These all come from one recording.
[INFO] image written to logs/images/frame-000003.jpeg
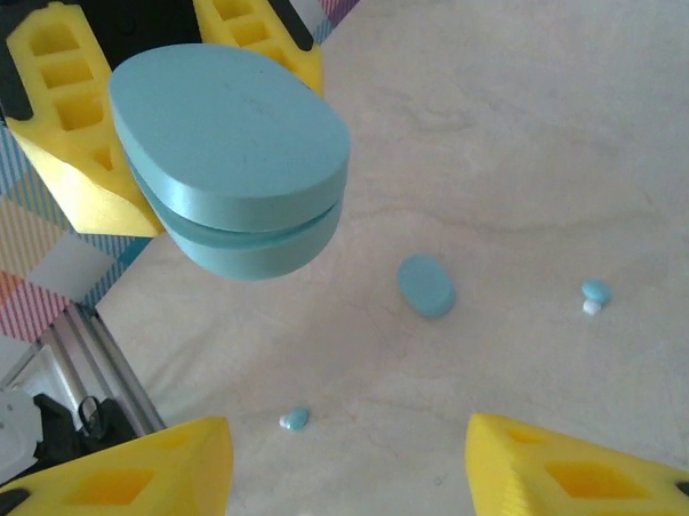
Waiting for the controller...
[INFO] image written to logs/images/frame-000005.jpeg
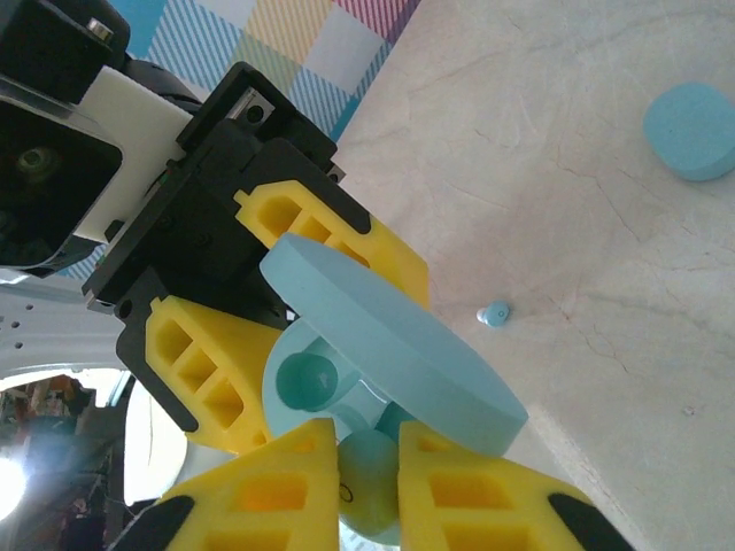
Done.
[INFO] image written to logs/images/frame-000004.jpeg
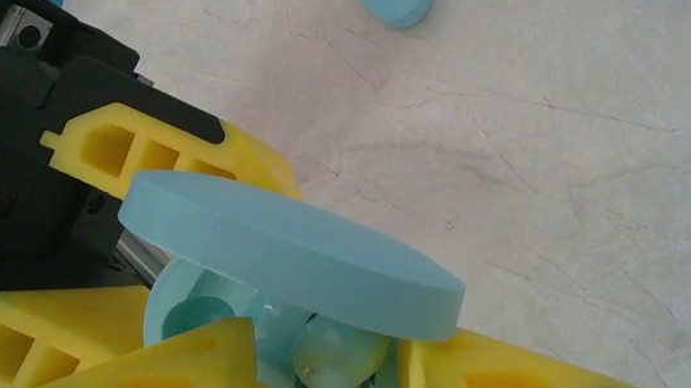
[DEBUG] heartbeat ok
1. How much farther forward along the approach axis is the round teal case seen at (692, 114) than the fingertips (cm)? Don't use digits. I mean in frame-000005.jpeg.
twenty-one centimetres
